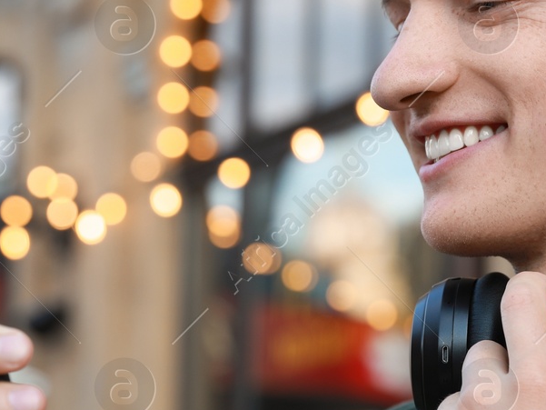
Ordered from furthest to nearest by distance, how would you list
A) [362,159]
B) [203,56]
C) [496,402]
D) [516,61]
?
[203,56]
[362,159]
[516,61]
[496,402]

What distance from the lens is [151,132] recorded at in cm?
704

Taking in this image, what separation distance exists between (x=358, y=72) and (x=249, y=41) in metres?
0.97

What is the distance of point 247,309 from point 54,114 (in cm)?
196

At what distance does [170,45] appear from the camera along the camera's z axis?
23.1 ft

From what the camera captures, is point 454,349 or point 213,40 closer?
point 454,349

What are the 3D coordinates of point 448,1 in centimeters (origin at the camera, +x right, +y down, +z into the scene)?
(21, -24, 152)

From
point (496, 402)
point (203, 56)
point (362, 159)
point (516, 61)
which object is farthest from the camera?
point (203, 56)

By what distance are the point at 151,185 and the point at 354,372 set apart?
5.86 feet

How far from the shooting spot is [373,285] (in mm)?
5958

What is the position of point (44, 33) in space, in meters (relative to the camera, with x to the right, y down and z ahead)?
(-1.42, -1.07, 8.03)

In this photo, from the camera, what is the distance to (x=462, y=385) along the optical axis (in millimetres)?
1212

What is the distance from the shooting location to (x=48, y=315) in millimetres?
7391

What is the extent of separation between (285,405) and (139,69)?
205 centimetres

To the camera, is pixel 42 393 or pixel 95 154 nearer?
pixel 42 393

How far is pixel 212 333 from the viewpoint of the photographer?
6.83m

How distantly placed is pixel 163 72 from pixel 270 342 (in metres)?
1.62

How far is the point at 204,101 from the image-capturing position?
279 inches

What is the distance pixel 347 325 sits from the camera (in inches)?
238

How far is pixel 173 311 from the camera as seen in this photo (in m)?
6.96

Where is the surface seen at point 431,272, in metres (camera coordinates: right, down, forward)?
(0.68, 0.29, 5.54)

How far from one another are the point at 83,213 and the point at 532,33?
611 centimetres

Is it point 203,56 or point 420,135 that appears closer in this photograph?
point 420,135
